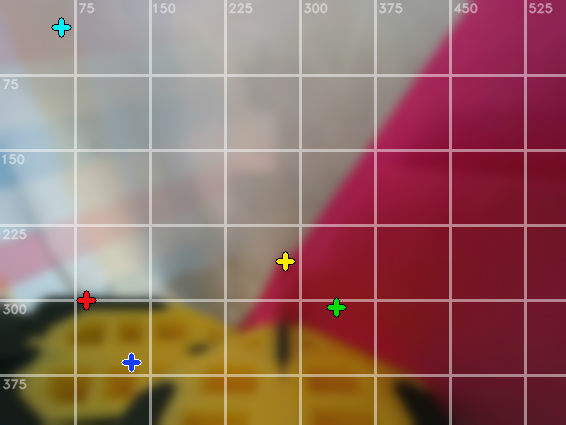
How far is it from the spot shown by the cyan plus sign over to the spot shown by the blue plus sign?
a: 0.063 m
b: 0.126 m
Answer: b
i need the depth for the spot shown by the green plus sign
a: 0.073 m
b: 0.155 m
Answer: a
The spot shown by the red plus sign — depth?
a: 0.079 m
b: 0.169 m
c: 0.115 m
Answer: c
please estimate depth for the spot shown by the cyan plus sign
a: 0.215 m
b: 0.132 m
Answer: b
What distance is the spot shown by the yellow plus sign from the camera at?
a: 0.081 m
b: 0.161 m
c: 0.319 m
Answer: a
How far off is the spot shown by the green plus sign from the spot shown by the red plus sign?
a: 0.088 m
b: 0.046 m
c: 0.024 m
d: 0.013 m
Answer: a
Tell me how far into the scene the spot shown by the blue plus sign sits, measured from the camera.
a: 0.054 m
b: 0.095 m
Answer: b
